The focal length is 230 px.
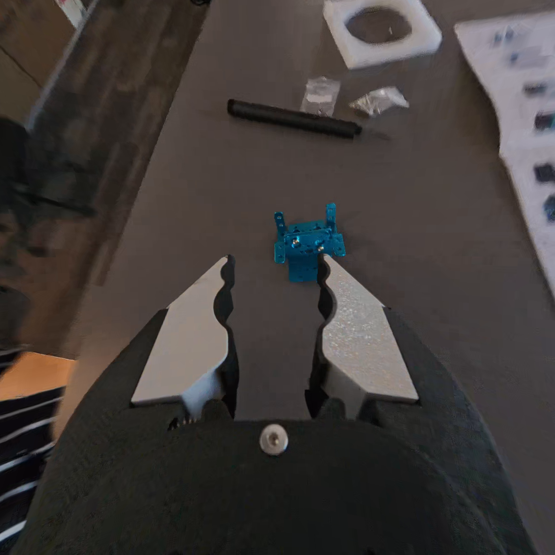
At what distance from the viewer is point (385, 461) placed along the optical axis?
47 millimetres

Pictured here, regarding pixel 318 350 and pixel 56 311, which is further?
pixel 56 311

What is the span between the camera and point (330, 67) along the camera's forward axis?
29.9cm

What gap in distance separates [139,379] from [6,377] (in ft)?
1.281

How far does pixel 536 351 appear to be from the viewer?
192 millimetres

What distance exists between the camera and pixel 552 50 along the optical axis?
10.82 inches

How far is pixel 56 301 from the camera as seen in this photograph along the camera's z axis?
139.6 cm

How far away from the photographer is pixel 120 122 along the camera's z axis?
1761 millimetres

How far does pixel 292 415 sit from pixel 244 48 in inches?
17.86

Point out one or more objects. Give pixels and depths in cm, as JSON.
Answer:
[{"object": "open instruction booklet", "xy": [522, 114], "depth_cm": 24.4}, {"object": "small blue metal bracket assembly", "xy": [307, 243], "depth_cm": 20.6}, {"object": "dark table", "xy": [270, 168], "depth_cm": 26.4}]

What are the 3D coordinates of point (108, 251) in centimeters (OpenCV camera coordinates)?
(-106.6, -16.7, 147.0)

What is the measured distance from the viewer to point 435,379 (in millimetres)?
66

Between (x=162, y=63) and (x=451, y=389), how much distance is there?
2.738 meters

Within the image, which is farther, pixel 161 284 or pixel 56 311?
pixel 56 311

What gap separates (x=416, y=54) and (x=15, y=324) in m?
2.107

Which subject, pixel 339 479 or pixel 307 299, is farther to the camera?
pixel 307 299

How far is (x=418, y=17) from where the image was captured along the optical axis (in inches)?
11.71

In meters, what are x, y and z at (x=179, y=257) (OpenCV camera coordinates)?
(-0.103, -0.020, 0.243)
